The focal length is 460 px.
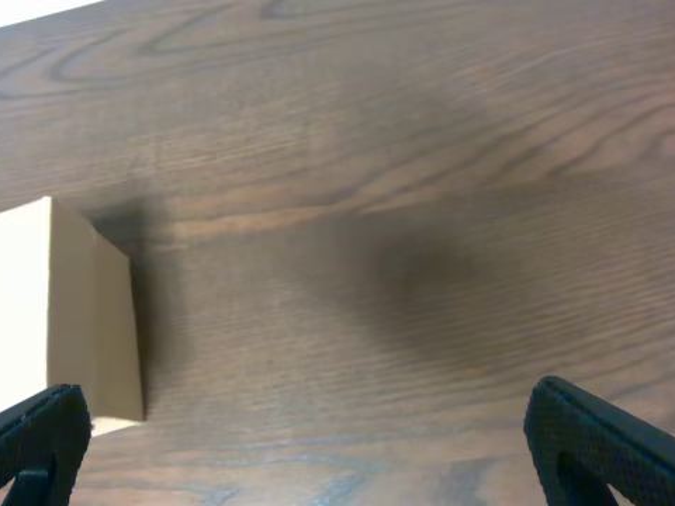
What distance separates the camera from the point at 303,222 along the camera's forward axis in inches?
14.17

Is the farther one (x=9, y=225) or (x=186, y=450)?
(x=186, y=450)

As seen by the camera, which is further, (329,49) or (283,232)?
(329,49)

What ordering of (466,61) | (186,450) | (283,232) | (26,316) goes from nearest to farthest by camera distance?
(26,316), (186,450), (283,232), (466,61)

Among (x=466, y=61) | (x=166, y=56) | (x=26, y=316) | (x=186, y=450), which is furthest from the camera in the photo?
(x=166, y=56)

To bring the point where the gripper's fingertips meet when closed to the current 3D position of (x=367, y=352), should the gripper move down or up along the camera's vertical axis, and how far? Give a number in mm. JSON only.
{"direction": "down", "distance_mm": 33}

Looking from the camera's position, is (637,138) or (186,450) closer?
(186,450)

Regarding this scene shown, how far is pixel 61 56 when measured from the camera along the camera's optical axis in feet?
1.57

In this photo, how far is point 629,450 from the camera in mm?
70

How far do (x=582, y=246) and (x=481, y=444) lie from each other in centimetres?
15.3

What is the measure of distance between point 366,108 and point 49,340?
301 millimetres

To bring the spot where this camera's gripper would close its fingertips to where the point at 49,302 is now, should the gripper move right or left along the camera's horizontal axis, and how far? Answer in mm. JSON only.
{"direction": "left", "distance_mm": 150}

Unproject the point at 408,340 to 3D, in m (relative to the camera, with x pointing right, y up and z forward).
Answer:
(0.047, -0.059, 0.313)

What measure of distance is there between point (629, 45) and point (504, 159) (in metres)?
0.16

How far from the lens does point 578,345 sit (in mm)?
301

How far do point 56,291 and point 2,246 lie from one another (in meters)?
0.05

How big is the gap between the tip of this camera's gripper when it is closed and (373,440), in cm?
21.4

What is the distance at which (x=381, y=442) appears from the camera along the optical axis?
28.8 cm

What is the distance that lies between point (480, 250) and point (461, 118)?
0.12m

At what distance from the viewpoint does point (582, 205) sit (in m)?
0.34

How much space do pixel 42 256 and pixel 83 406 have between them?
7.72 inches

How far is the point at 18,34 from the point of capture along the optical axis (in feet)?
1.66

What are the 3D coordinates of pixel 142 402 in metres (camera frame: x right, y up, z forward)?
(-0.138, -0.106, 0.312)

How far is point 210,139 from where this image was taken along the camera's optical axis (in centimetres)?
40.7

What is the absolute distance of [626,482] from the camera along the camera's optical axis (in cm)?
7.1

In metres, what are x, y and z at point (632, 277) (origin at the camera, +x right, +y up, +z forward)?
(0.194, -0.016, 0.316)

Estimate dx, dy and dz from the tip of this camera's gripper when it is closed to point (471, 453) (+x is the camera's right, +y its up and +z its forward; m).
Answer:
(0.088, -0.086, 0.187)
